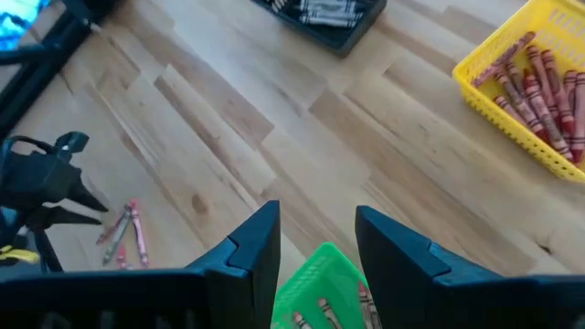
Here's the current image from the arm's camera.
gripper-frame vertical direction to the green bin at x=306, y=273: down
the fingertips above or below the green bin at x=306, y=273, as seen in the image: above
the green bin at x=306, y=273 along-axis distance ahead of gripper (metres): 0.148
